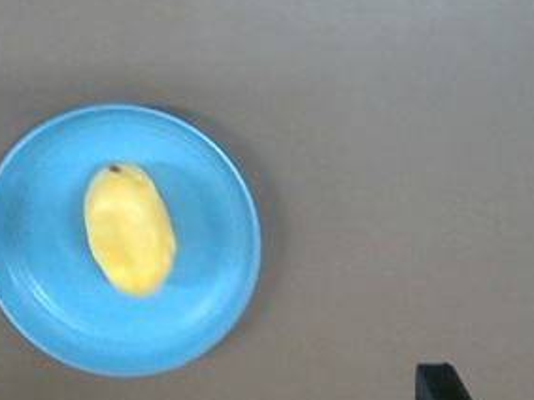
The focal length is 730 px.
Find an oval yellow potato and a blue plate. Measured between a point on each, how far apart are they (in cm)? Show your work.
Oval yellow potato: pixel (129, 233), depth ≈ 46.3 cm
Blue plate: pixel (50, 285), depth ≈ 53.1 cm
Difference in the image plane ≈ 8.5 cm
Depth difference = 53.1 - 46.3 = 6.8 cm
Total distance = √(difference in the image plane² + depth difference²) = √(8.5² + 6.8²) = 10.9 cm
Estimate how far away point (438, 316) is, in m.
0.54
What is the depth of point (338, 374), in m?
0.54
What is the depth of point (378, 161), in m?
0.52
